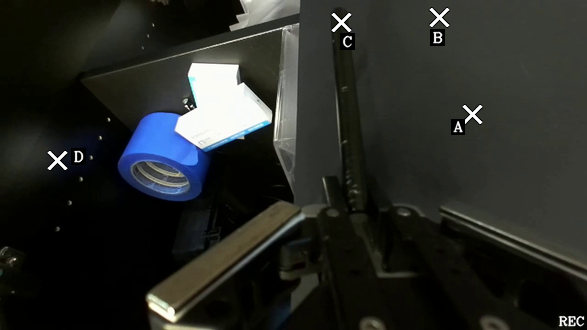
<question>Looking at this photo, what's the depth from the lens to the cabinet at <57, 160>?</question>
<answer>384mm.</answer>
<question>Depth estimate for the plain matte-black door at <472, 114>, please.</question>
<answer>201mm.</answer>
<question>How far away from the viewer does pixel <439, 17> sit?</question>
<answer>249mm.</answer>
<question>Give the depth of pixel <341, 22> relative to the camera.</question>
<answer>226mm.</answer>
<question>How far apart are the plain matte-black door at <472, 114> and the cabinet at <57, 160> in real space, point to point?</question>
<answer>419mm.</answer>
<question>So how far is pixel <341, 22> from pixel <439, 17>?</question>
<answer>80mm.</answer>
